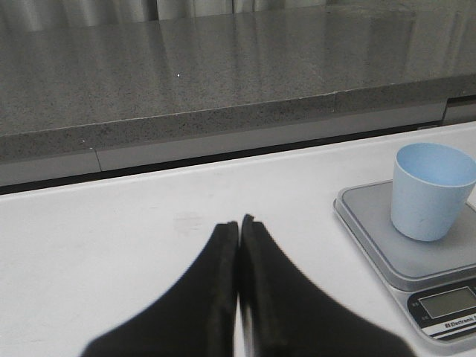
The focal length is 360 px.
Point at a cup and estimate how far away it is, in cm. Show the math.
Location: (433, 174)
Edge pixels: (429, 240), (437, 144)
Size in pixels = √((437 − 429)² + (240 − 144)²) = 96 px
Real size ≈ 9.9 cm
Distance = focal length × real size ÷ size in pixels = 360 × 9.9 ÷ 96 = 37.1 cm
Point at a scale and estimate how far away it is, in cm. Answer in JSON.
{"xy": [428, 277], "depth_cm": 34.6}
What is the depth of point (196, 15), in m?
1.051
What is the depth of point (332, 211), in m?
0.482
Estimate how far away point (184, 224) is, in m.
0.475
